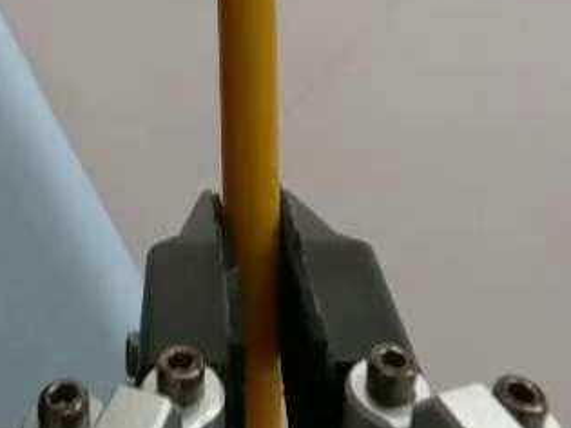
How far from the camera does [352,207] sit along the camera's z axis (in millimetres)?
669

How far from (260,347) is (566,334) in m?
0.593

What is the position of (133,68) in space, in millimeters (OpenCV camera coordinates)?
(-183, -131, 689)

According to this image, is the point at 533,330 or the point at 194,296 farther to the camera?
the point at 533,330

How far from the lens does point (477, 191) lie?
0.669 meters

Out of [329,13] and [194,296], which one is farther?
[329,13]

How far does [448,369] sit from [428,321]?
4.0cm

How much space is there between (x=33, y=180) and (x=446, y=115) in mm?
445

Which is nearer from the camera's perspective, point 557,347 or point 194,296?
point 194,296

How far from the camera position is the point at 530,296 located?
25.34 inches

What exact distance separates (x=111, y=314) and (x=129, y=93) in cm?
24.7

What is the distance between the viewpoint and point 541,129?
683mm

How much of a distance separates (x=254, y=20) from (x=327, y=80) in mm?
593

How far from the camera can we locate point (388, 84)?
27.42 inches

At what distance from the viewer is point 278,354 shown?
121 mm

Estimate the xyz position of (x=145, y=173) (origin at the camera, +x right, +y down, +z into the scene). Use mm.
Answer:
(-162, -35, 666)

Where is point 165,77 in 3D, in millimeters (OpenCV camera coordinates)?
(-143, -121, 687)

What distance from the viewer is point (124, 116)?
67.7 cm

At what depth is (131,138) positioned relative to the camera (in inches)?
26.47

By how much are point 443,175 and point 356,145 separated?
9.5 centimetres

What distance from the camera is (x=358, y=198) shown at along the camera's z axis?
0.671 meters
